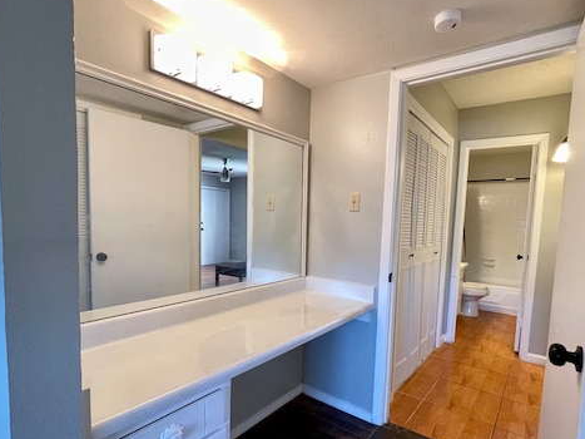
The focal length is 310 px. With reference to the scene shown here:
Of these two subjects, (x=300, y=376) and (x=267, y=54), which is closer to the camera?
(x=267, y=54)

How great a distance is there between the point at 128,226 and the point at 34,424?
0.89 metres

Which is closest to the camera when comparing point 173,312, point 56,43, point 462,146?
point 56,43

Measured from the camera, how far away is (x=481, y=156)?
173 inches

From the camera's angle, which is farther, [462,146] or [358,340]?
[462,146]

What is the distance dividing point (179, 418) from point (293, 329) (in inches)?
23.8

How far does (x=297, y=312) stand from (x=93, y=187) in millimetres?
1083

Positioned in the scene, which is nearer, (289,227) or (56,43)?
(56,43)

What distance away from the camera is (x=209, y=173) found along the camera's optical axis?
5.44 ft

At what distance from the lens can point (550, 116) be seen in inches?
101

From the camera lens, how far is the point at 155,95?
1337mm

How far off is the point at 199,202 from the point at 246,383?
3.48 ft

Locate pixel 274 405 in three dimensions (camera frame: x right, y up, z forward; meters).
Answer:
(-0.11, -1.22, 1.91)

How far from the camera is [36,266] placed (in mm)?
547

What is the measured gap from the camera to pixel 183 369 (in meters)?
0.97

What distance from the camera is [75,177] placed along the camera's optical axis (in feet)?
1.94

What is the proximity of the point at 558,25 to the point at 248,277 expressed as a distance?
1.92 metres

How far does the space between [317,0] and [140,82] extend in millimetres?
760

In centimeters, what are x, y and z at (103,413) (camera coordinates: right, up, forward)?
(-46, -48, 73)

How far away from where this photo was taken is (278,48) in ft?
5.29

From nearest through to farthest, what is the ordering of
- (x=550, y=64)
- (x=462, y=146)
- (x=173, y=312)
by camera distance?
(x=173, y=312), (x=550, y=64), (x=462, y=146)

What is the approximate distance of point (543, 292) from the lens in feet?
8.19

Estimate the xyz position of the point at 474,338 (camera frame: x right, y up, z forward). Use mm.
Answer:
(1963, -1288, 3119)
